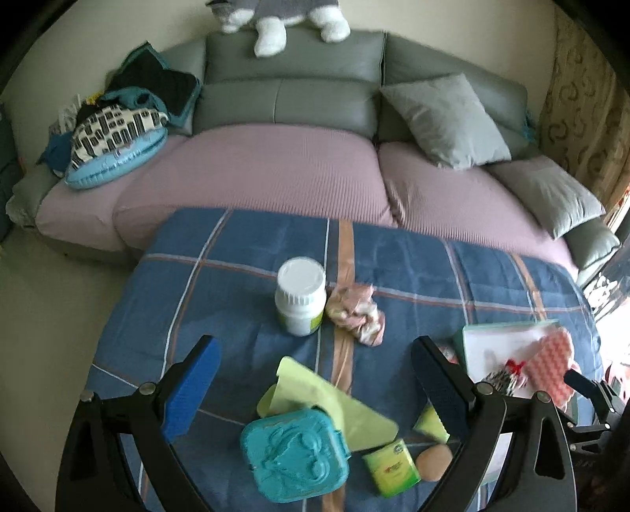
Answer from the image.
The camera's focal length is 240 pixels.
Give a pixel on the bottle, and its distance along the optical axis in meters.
300,295, 0.233m
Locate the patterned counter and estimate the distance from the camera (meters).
Patterned counter not found
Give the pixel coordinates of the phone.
Phone not found
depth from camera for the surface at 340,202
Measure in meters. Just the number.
0.498
